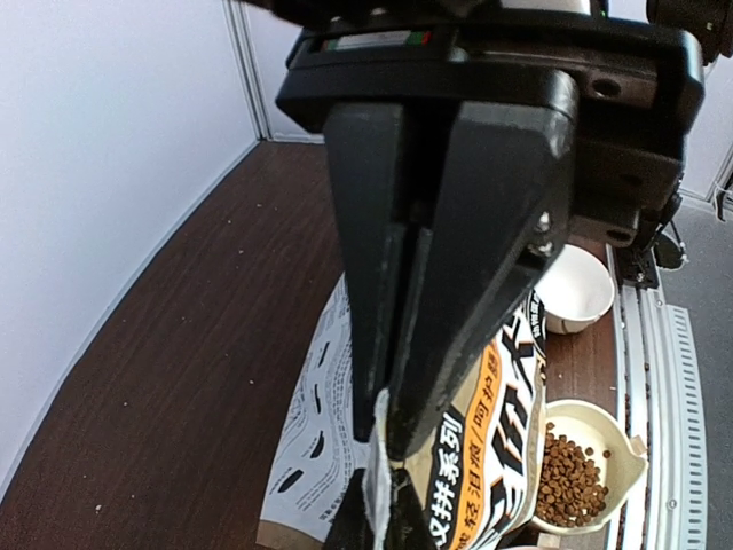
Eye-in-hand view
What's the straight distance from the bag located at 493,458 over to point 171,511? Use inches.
14.1 in
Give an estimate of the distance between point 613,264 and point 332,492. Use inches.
20.4 in
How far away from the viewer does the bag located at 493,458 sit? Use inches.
5.8 in
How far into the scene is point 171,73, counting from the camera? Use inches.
21.3 in
